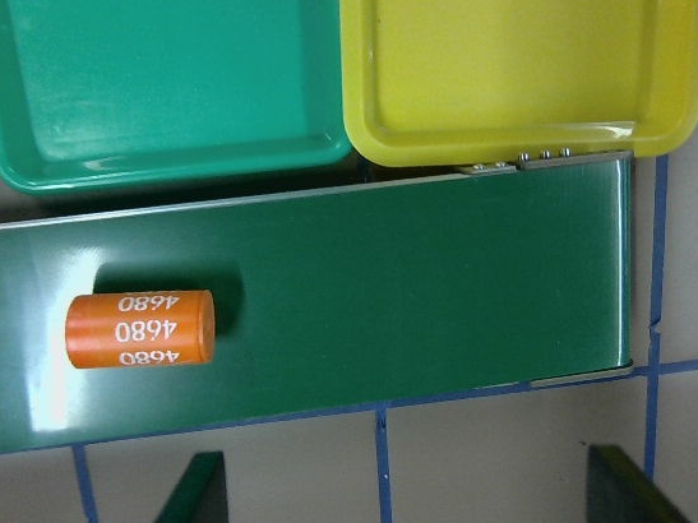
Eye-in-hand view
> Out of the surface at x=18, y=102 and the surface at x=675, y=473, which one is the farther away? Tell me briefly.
the surface at x=675, y=473
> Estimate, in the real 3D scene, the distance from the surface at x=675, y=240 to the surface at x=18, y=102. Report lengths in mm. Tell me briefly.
~509 millimeters
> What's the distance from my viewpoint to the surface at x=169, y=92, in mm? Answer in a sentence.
Its depth is about 422 millimeters.
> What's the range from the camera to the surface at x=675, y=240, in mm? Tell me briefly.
Looks like 481 millimeters.
